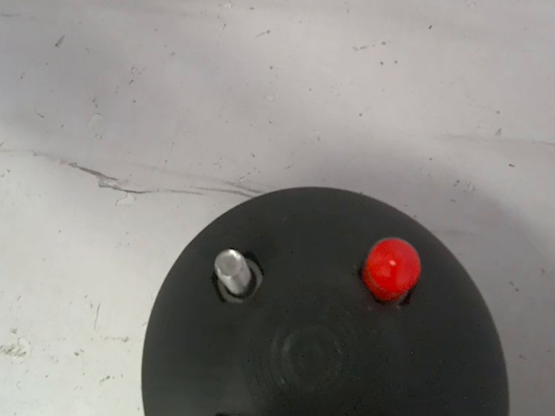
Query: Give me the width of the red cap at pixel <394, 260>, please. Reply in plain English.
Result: About 0.014 meters across.
